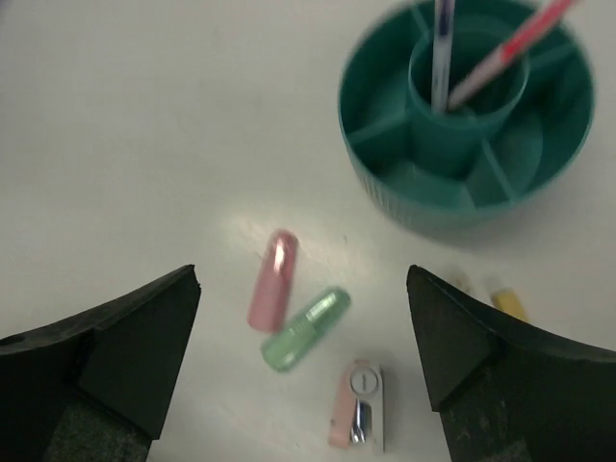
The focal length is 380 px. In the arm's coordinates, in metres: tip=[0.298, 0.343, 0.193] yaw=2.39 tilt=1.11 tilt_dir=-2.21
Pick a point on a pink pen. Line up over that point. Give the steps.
Pink pen: pixel (546, 18)
Where the gripper would land: (358, 296)
Offset right in the picture ≈ 0.110 m
Offset up in the picture ≈ 0.121 m
Picture right, in the arm's axes = (cos(yaw), sin(yaw)) = (cos(2.39), sin(2.39)) = (-0.731, 0.683)
Picture up, in the arm's axes = (-sin(yaw), cos(yaw)) = (-0.683, -0.731)
Move = offset right * picture right + offset up * picture up = 0.110 * (-0.731, 0.683) + 0.121 * (-0.683, -0.731) = (-0.163, -0.013) m
Goal = tip + move = (0.298, 0.343) + (-0.163, -0.013) = (0.135, 0.330) m
Length of the move = sqrt((-0.163)^2 + (-0.013)^2) = 0.164 m
Lined up already (within 0.02 m)? 0.164 >= 0.02, so no
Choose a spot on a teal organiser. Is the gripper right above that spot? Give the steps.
Teal organiser: pixel (437, 170)
Where the gripper would land: (358, 296)
Offset right in the picture ≈ 0.065 m
Offset up in the picture ≈ 0.088 m
Picture right, in the arm's axes = (cos(yaw), sin(yaw)) = (cos(2.39), sin(2.39)) = (-0.731, 0.683)
Picture up, in the arm's axes = (-sin(yaw), cos(yaw)) = (-0.683, -0.731)
Move = offset right * picture right + offset up * picture up = 0.065 * (-0.731, 0.683) + 0.088 * (-0.683, -0.731) = (-0.108, -0.020) m
Goal = tip + move = (0.298, 0.343) + (-0.108, -0.020) = (0.190, 0.323) m
Length of the move = sqrt((-0.108)^2 + (-0.020)^2) = 0.110 m
Lined up (within 0.02 m)? 0.110 >= 0.02, so no
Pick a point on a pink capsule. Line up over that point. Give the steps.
Pink capsule: pixel (272, 288)
Where the gripper would land: (358, 296)
Offset right in the picture ≈ -0.069 m
Offset up in the picture ≈ 0.007 m
Picture right, in the arm's axes = (cos(yaw), sin(yaw)) = (cos(2.39), sin(2.39)) = (-0.731, 0.683)
Picture up, in the arm's axes = (-sin(yaw), cos(yaw)) = (-0.683, -0.731)
Move = offset right * picture right + offset up * picture up = -0.069 * (-0.731, 0.683) + 0.007 * (-0.683, -0.731) = (0.046, -0.052) m
Goal = tip + move = (0.298, 0.343) + (0.046, -0.052) = (0.344, 0.291) m
Length of the move = sqrt(0.046^2 + (-0.052)^2) = 0.069 m
Lined up already (within 0.02 m)? 0.069 >= 0.02, so no
